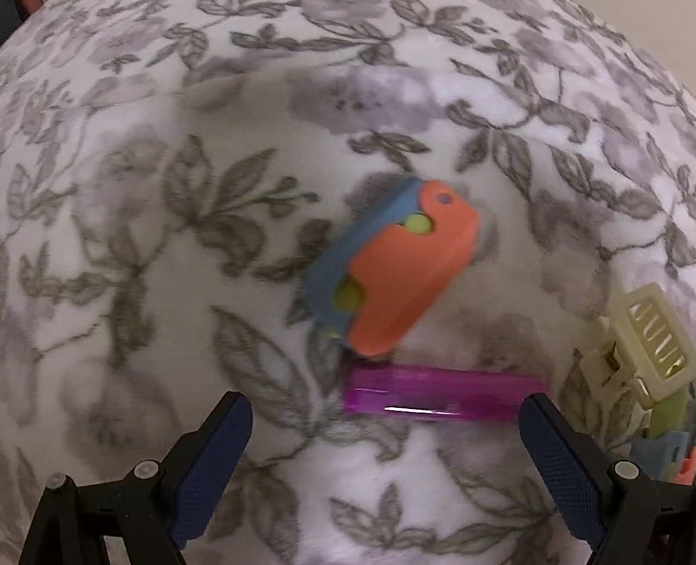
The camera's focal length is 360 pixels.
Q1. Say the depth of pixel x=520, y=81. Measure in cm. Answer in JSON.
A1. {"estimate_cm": 17.6}

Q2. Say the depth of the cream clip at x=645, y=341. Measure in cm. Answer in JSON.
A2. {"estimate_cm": 10.9}

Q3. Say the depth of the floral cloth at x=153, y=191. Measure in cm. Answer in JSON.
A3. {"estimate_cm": 15.1}

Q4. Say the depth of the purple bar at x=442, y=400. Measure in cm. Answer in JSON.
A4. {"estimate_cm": 12.1}

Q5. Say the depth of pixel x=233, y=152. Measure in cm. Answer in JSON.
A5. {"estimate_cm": 15.6}

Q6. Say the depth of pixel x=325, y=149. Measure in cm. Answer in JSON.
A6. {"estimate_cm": 15.8}

